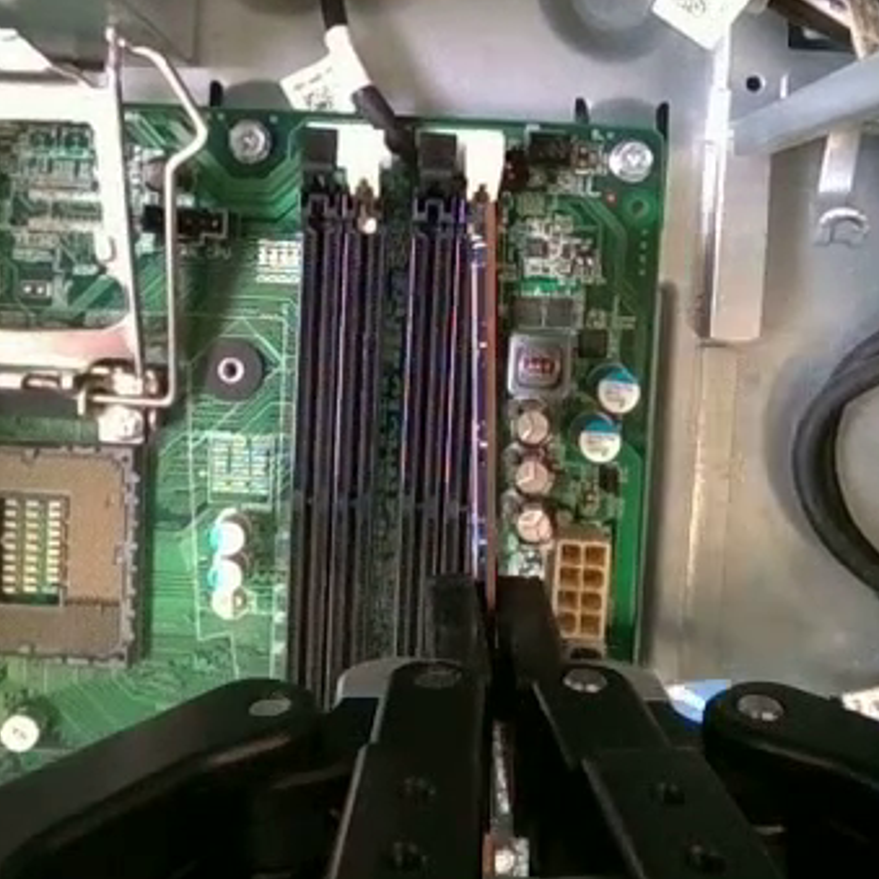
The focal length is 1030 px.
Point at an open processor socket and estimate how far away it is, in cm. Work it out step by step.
Location: (27, 550)
Edge pixels: (25, 651), (35, 449)
Span in pixels = √((35 - 25)² + (651 - 449)²) = 202 px
Actual span ≈ 4.0 cm
Distance from the camera = focal length · actual span / span in pixels = 1030 · 4.0 / 202 = 20.4 cm
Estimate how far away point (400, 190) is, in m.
0.19
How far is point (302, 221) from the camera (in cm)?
19.1
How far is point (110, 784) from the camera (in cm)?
9.0
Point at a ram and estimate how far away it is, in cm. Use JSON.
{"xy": [486, 398], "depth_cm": 18.1}
